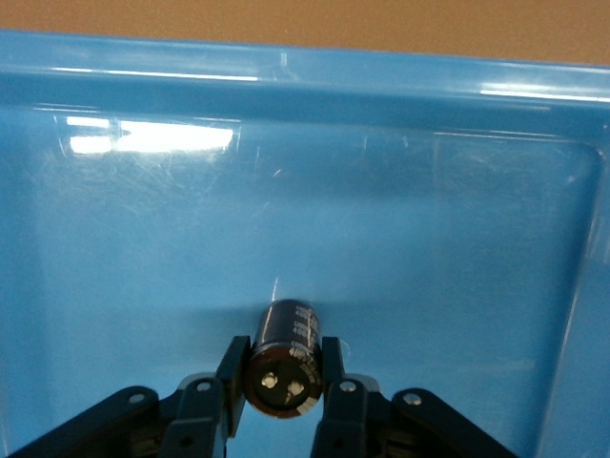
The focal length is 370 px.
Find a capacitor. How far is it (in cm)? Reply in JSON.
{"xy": [282, 381], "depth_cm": 13.5}
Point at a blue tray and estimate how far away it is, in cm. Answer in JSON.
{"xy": [422, 196], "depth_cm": 16.7}
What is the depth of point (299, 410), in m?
0.137
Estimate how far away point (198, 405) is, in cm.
10.9
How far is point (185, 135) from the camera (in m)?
0.161
